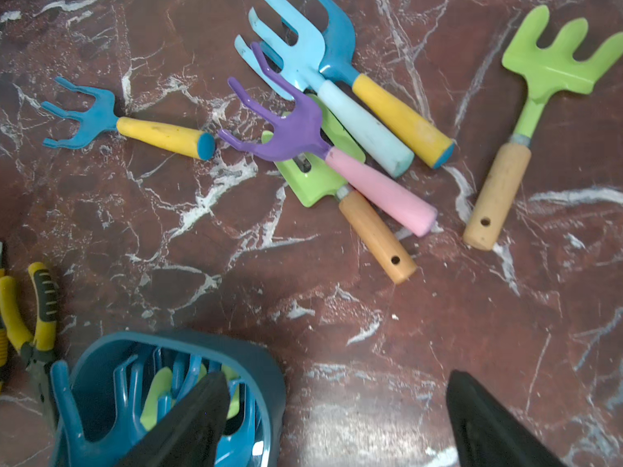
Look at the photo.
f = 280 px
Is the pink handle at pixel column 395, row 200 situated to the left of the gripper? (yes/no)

no

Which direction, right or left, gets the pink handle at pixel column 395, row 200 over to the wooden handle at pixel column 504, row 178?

right

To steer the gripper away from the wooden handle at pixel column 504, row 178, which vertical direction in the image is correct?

down

